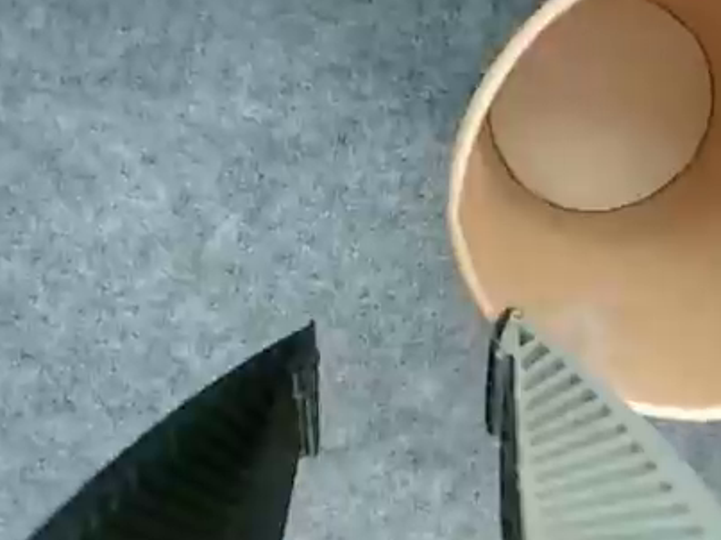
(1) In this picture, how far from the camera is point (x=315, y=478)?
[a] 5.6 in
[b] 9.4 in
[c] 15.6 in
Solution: [b]
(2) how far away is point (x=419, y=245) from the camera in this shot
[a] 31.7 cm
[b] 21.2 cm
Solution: [b]
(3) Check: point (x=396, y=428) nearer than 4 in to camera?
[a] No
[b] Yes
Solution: [a]
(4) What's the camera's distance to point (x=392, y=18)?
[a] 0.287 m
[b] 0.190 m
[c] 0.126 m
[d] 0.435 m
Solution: [b]
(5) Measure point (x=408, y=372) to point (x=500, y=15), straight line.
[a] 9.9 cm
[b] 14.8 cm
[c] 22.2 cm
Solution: [a]
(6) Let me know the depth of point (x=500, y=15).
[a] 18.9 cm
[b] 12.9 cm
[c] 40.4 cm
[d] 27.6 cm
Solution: [a]
